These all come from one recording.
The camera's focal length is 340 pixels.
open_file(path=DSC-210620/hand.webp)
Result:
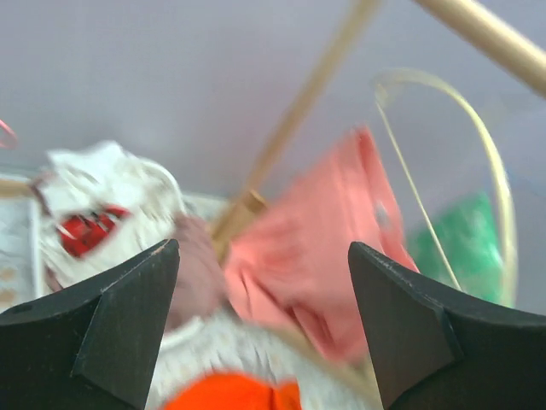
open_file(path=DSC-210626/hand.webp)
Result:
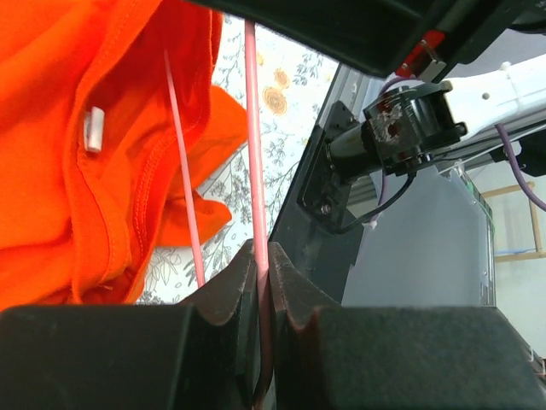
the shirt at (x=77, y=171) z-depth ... 18.6 cm
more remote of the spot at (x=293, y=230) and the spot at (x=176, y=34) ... the spot at (x=293, y=230)
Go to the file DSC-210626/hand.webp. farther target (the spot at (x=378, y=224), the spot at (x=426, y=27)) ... the spot at (x=378, y=224)
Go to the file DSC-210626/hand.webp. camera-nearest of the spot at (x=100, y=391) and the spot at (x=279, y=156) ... the spot at (x=100, y=391)
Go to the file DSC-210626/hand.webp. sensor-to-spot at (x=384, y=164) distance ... 36.0 cm
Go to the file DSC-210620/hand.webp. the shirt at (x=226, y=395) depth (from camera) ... 52.4 cm
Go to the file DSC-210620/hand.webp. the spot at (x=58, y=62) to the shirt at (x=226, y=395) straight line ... 57.6 cm
